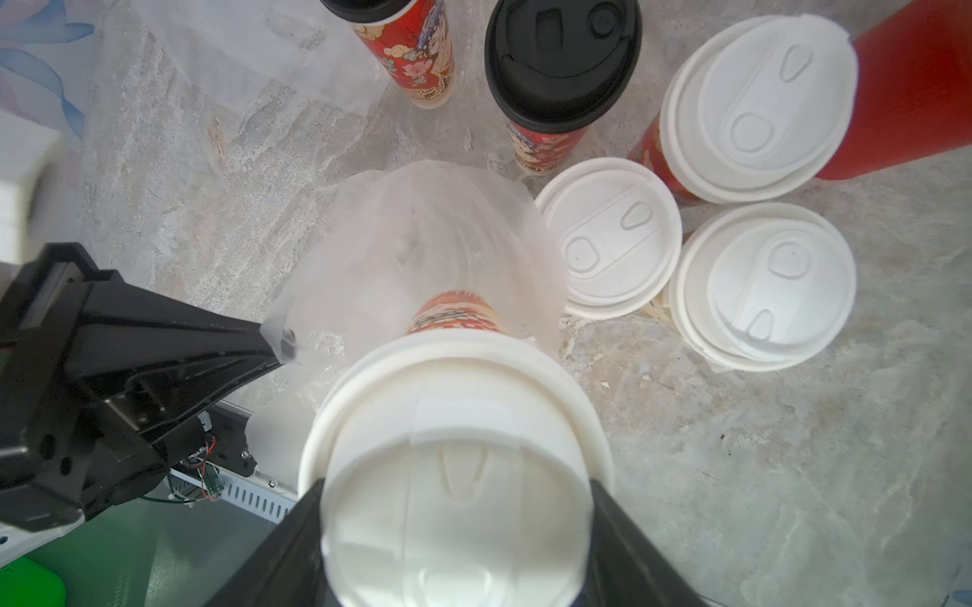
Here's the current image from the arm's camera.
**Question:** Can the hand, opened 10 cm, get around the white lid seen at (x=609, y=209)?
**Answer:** yep

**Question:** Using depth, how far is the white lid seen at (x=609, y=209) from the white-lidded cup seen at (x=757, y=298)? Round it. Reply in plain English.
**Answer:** 9 cm or so.

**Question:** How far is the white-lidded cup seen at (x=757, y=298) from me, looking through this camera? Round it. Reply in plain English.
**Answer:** Depth: 19 cm.

